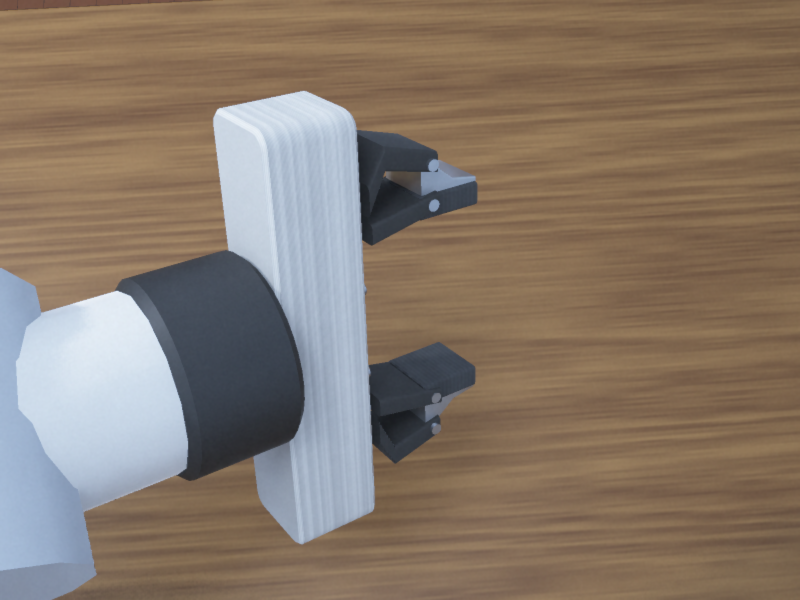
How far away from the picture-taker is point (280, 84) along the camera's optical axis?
2.016ft

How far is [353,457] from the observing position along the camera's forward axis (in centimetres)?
36.7

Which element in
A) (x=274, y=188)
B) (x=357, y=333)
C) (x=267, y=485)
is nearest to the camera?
(x=274, y=188)

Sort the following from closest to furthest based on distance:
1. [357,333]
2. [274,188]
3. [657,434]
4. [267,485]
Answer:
[274,188] → [357,333] → [267,485] → [657,434]

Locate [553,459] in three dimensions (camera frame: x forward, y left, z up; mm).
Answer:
(534, -84, -87)

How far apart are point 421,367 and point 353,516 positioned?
6.4 centimetres

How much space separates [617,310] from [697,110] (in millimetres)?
148

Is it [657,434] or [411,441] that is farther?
[657,434]

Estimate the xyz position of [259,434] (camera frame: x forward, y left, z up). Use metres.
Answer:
(0.317, 0.045, -0.043)

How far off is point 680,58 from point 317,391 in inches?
15.75

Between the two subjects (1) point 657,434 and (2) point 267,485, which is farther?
(1) point 657,434

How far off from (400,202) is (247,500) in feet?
0.785

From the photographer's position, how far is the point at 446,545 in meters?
0.516

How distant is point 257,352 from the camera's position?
30.8 centimetres

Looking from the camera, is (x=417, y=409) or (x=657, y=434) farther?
(x=657, y=434)

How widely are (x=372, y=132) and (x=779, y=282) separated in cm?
32.7

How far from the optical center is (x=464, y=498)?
525 millimetres

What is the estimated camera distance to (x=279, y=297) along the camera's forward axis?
0.320 metres

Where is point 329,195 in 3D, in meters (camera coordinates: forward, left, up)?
(0.316, 0.023, 0.034)

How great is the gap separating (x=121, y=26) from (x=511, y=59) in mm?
250

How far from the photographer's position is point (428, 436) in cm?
39.4

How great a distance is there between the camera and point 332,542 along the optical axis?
0.515 m

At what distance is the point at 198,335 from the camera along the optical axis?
301mm
